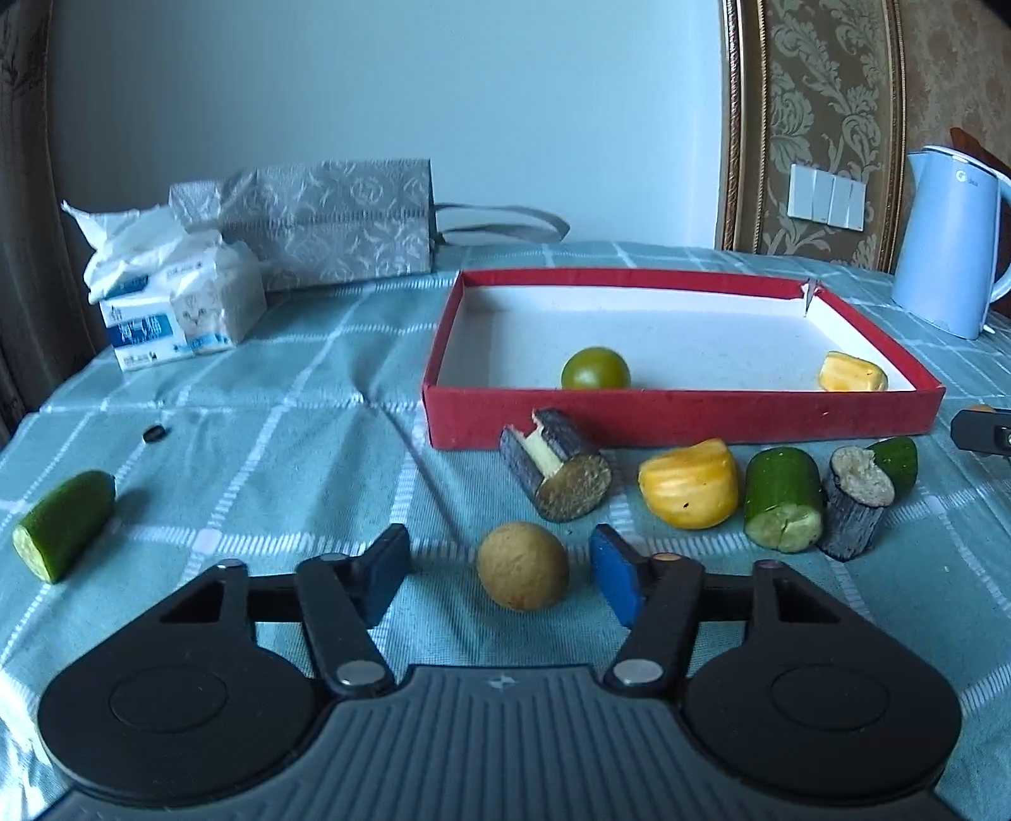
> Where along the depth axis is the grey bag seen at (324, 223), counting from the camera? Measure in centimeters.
41.8 centimeters
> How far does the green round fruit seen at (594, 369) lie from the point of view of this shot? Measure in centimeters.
22.0 centimeters
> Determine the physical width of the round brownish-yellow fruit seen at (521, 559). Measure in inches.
1.2 inches
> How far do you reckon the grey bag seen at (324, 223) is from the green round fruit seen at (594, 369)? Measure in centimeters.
34.2 centimeters
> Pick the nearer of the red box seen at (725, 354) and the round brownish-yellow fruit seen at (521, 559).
The round brownish-yellow fruit
